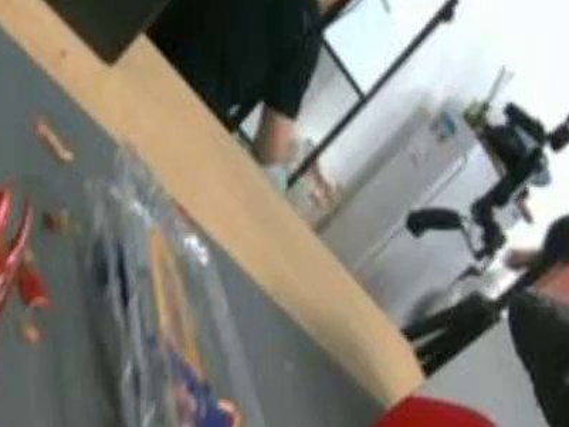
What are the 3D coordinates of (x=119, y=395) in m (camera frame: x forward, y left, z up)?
(0.330, 0.082, -0.068)

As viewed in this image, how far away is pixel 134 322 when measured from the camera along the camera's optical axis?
0.338 meters

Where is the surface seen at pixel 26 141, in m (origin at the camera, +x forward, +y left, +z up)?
(0.386, 0.151, 0.032)

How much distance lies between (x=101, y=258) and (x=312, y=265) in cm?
45.1

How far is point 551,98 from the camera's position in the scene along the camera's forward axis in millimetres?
3382

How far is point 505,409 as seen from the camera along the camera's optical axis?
1.901 feet

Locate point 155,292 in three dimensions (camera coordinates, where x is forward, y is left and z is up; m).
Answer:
(0.351, 0.068, -0.031)

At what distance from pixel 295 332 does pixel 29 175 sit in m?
0.314

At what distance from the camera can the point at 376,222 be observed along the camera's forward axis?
329.0 centimetres

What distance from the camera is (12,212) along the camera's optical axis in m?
0.332

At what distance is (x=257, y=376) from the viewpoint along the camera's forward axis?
49.0 cm

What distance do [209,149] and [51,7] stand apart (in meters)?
0.211

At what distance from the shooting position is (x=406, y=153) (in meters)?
3.321

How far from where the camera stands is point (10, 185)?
345mm

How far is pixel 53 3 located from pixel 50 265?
0.848ft

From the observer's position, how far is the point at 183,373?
1.089ft
